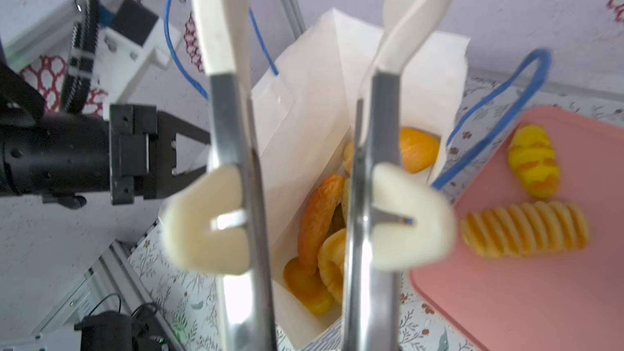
To grab the long ridged roll at pixel x=525, y=229, do I steer left or right? Reply in plain English.
Answer:
Right, I think.
Would a 10 inches advance of the TCP along its approach vector fall short of the pink tray at pixel x=559, y=329? Write 1 for yes and 0 for no.
Answer:
0
Is the pink tray at pixel x=559, y=329 on the left or right of the gripper as seen in the photo? Reply in plain English.
Answer:
My answer: right.
Distance the end effector must still advance to come level with the long ridged roll at pixel x=525, y=229? Reply in plain English.
Answer:
8.5 inches more.
